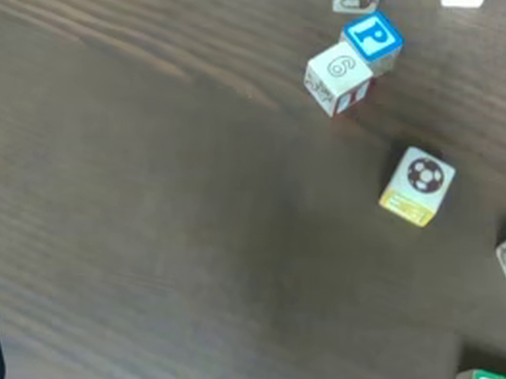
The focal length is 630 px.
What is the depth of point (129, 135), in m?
0.384
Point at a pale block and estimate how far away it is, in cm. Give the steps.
Location: (420, 183)
Edges: (402, 215), (433, 158)
Size in pixels = sqrt((433 - 402)**2 + (215 - 158)**2) = 65 px
Real size ~ 3.8 cm
Distance = focal length * real size / size in pixels = 630 * 3.8 / 65 = 36.8 cm
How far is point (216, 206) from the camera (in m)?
0.369
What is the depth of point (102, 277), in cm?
34.6
